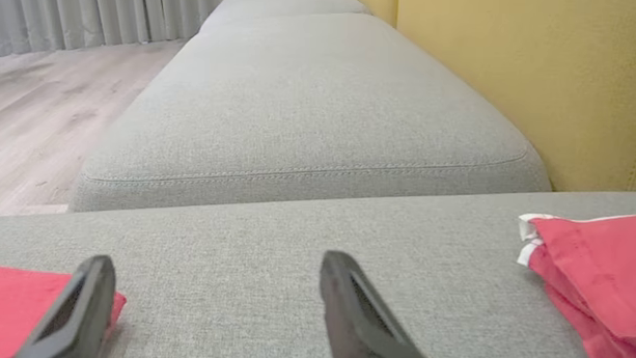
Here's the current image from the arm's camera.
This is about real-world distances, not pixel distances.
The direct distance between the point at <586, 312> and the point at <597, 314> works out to 0.9 in.
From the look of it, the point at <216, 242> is 13.3 in from the camera.
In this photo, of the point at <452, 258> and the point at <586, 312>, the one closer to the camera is the point at <586, 312>.
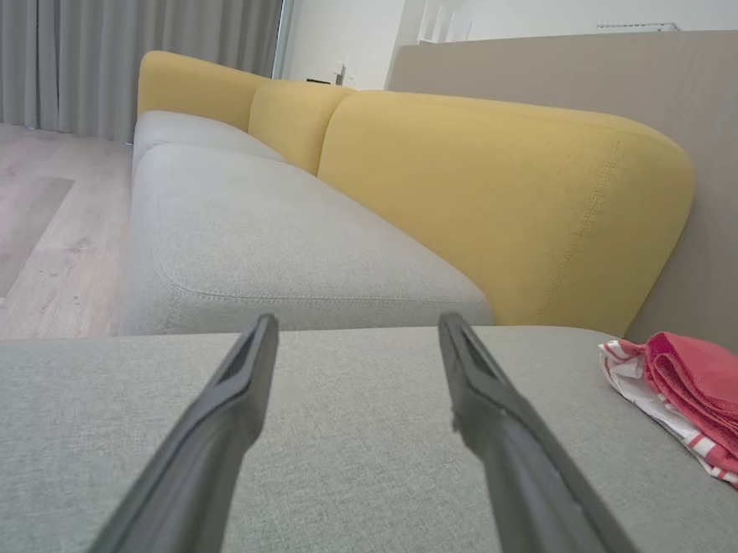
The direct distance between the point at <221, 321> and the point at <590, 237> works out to 22.7 in.
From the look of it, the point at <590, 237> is 26.4 in from the camera.
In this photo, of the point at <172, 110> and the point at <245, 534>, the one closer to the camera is the point at <245, 534>.
